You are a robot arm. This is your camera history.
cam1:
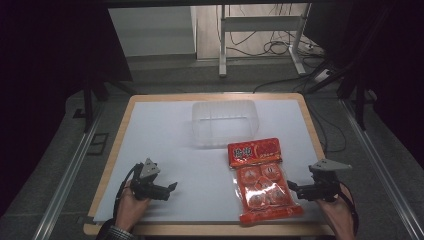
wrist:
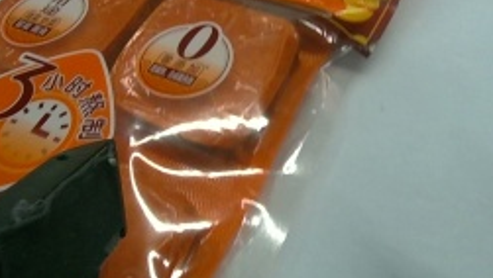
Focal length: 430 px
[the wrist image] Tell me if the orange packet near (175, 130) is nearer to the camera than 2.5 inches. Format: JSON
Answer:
{"result": false}
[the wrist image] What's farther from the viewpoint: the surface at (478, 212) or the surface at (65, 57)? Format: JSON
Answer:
{"result": "surface at (65, 57)"}
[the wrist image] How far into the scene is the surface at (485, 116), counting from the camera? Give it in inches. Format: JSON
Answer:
{"result_in": 6.6}
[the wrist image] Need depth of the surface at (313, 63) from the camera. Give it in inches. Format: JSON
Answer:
{"result_in": 7.1}
